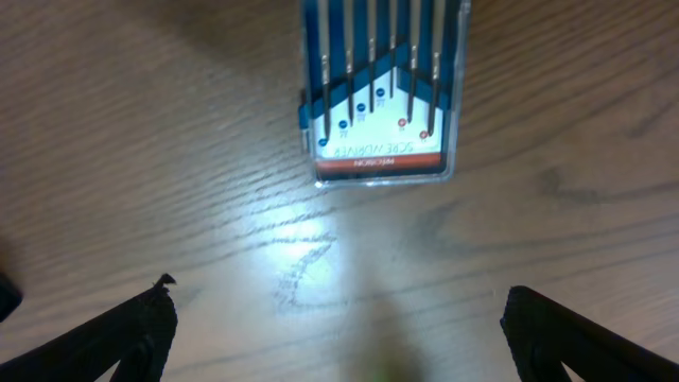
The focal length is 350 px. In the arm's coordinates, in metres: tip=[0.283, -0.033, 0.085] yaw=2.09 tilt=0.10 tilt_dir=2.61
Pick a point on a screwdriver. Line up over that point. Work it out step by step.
Screwdriver: pixel (435, 74)
Spot straight below the gripper: (321, 186)
Offset right in the image ≈ 0.054 m
Offset up in the image ≈ 0.059 m
Image right, in the arm's axes = (cos(yaw), sin(yaw)) = (cos(2.09), sin(2.09)) = (-0.496, 0.868)
Image up, in the arm's axes = (-sin(yaw), cos(yaw)) = (-0.868, -0.496)
Move = offset right × image right + offset up × image up = 0.054 × (-0.496, 0.868) + 0.059 × (-0.868, -0.496) = (-0.078, 0.018) m
New position = tip + move = (0.283, -0.033) + (-0.078, 0.018) = (0.205, -0.015) m
Length of the move = √((-0.078)² + 0.018²) = 0.080 m
Lined up already (within 0.02 m)? 0.080 ≥ 0.02, so no
